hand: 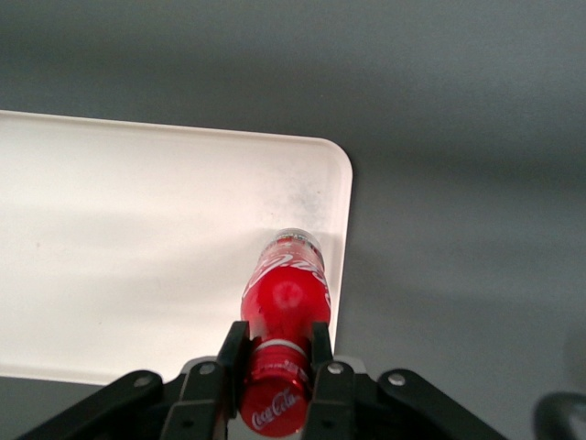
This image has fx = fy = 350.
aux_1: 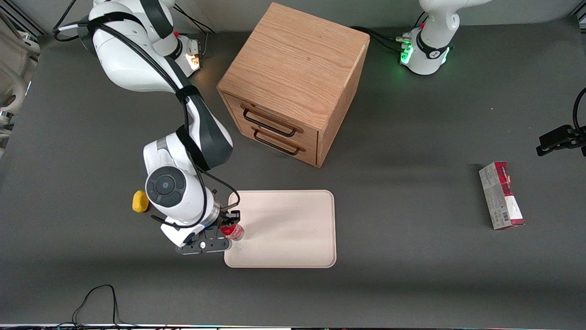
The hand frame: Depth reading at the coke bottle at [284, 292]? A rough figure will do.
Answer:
17 cm.
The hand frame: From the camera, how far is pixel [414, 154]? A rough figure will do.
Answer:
34 cm.
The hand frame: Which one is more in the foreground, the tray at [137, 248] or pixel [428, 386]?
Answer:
Pixel [428, 386].
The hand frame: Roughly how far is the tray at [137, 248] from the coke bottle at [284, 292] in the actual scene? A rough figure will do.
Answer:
24 cm.
